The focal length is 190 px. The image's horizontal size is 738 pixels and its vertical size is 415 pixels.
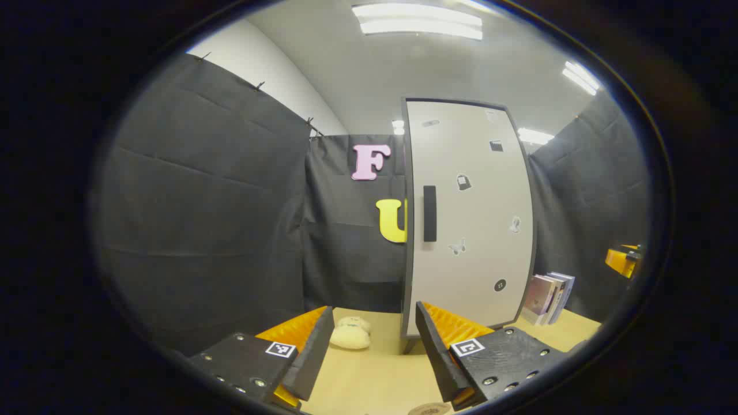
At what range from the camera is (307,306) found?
1.136 m

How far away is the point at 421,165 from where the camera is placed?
48.5cm

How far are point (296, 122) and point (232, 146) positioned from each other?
72.2cm

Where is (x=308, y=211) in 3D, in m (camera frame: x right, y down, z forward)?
(-0.426, -0.004, 1.253)

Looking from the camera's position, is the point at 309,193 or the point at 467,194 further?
the point at 309,193

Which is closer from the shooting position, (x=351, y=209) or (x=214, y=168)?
(x=214, y=168)

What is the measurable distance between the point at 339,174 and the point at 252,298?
1145 mm

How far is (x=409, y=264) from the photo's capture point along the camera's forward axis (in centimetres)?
45.6

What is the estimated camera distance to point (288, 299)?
1.076 meters

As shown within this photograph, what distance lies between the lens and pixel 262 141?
3.339 ft

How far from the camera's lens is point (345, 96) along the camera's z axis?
2.639 meters

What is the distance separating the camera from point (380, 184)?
4.314ft

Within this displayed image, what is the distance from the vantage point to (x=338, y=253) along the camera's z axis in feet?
3.869

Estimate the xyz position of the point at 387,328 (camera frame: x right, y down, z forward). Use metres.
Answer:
(0.083, 0.590, 0.675)

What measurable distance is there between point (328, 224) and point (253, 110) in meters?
1.064

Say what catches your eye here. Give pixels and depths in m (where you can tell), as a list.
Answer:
- cabinet door [470,219]: 0.440 m
- table [369,374]

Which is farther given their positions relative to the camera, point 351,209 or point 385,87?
point 385,87

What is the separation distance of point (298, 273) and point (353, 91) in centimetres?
310.5
